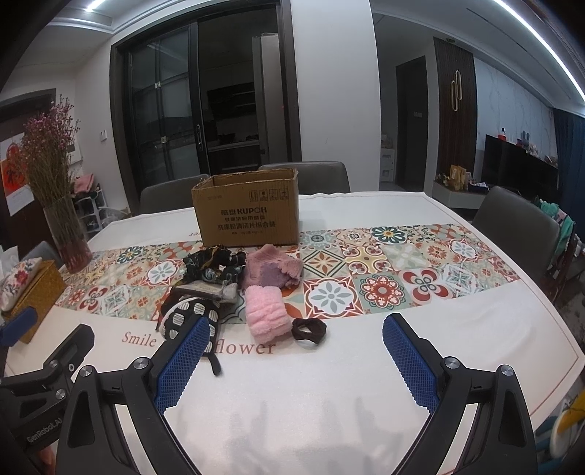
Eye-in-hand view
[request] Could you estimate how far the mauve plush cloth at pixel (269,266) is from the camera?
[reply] 42.6 cm
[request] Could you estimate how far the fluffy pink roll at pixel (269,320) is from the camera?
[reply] 27.8 cm
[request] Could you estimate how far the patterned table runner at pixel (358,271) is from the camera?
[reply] 42.0 cm
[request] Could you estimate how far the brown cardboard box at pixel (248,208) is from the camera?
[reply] 46.6 cm
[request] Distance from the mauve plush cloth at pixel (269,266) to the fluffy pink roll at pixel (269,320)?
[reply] 16.1 cm
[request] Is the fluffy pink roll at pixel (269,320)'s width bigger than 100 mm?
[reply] no
